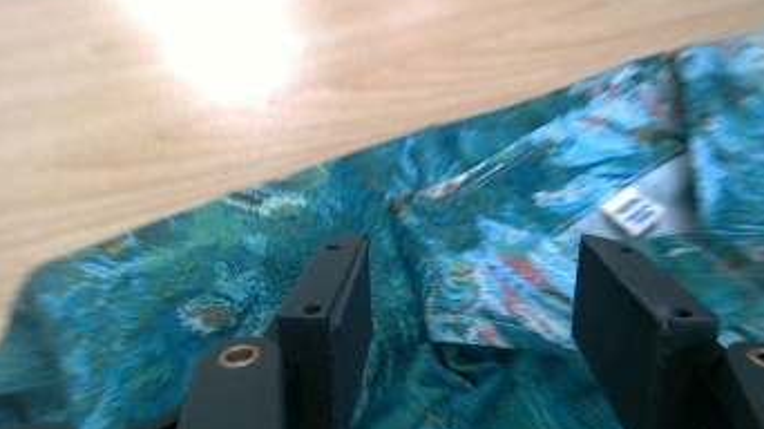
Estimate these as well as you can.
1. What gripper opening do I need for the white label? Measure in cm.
I'd put it at 1.6 centimeters.
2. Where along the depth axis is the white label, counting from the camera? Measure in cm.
15.7 centimeters or so.
